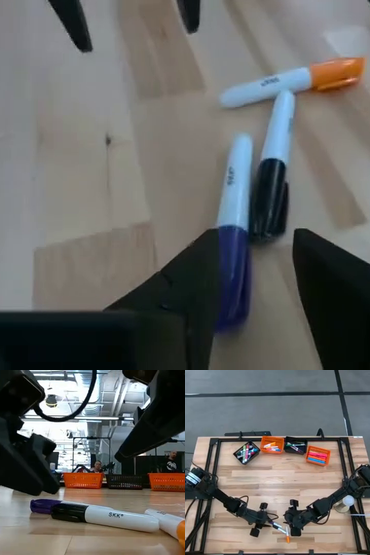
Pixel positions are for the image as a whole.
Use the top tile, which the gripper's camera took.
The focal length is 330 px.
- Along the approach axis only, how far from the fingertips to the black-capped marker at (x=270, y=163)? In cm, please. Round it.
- 4 centimeters
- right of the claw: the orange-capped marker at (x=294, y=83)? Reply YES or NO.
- YES
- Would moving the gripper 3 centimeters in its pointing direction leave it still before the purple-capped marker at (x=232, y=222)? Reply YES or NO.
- NO
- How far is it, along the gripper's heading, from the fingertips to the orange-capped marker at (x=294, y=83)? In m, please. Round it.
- 0.09 meters
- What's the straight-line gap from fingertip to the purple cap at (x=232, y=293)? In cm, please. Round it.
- 2 centimeters
